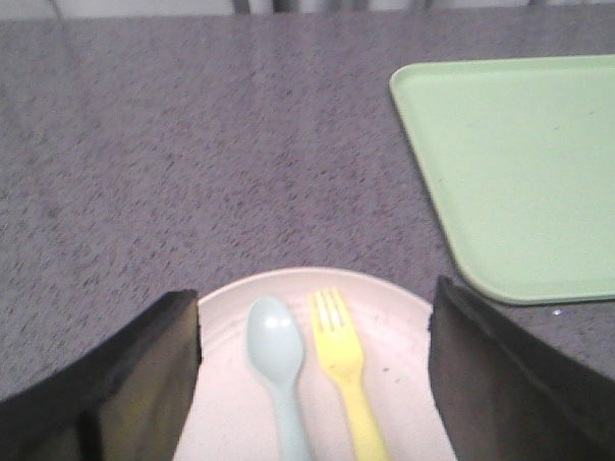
Question: Distance of point x=581, y=61 from camera < 20 centimetres?
a) Yes
b) No
Answer: b)

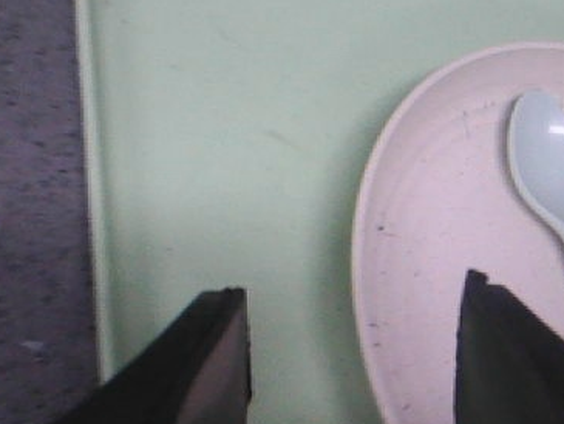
Question: Distance of point x=550, y=307 from camera < 10 centimetres?
a) No
b) Yes
Answer: a)

